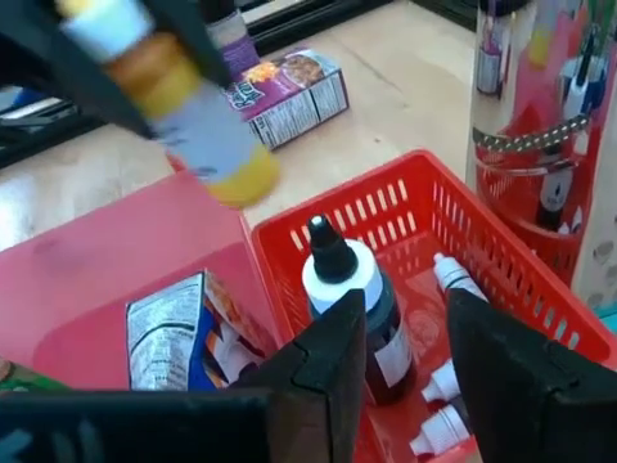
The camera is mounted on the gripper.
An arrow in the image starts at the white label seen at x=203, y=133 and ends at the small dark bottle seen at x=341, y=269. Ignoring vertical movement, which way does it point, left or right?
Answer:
right
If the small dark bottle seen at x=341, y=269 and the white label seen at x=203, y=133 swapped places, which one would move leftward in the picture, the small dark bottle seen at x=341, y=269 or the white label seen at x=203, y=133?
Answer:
the small dark bottle
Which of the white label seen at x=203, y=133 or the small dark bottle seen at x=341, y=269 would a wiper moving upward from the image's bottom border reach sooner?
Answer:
the small dark bottle
